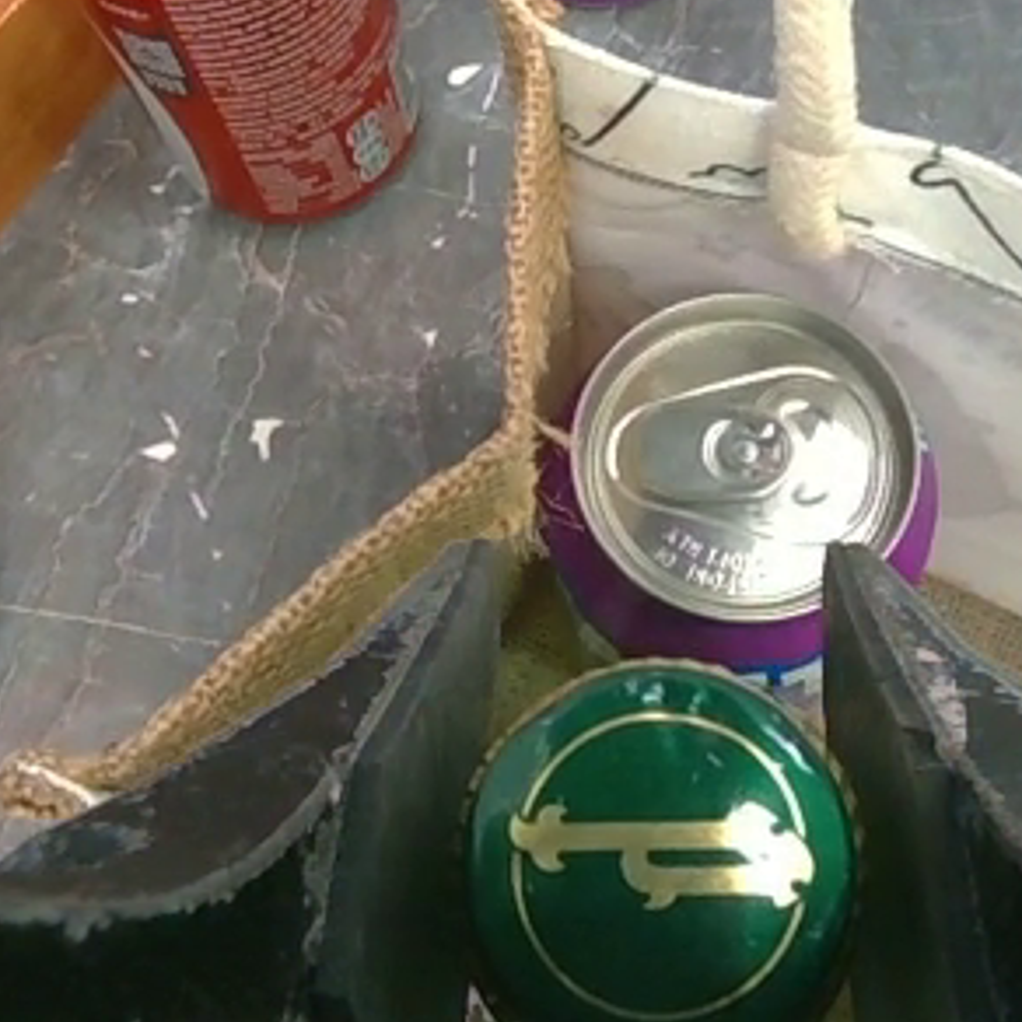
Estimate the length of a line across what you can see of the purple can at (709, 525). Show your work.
Physical size ≈ 6.2 cm
Edges: (607, 643), (868, 346)
Apparent size = sqrt((868 - 607)^2 + (643 - 346)^2) = 395 px
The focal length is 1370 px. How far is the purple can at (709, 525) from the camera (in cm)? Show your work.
Distance from the camera = focal length * physical size / apparent size = 1370 * 6.2 / 395 = 21.5 cm
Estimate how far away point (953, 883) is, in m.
0.081
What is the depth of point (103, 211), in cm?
35.1
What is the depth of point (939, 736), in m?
0.093
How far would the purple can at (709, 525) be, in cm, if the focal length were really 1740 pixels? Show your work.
Distance from the camera = focal length * physical size / apparent size = 1740 * 6.2 / 395 = 27.3 cm
